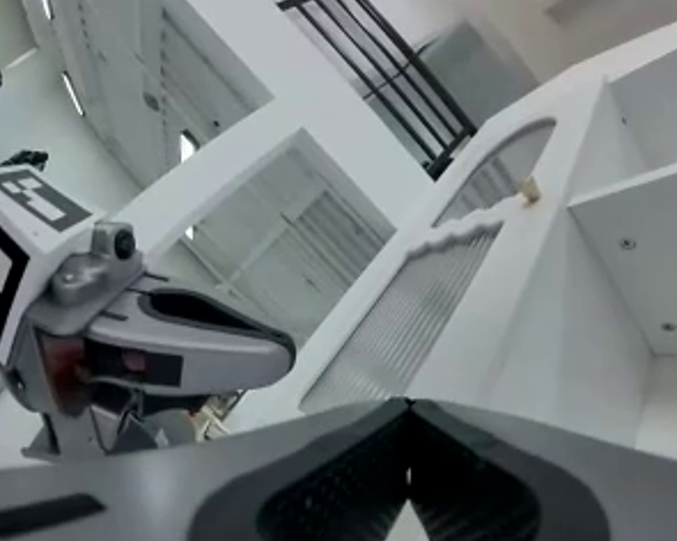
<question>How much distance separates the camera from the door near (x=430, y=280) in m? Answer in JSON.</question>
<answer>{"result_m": 0.37}</answer>
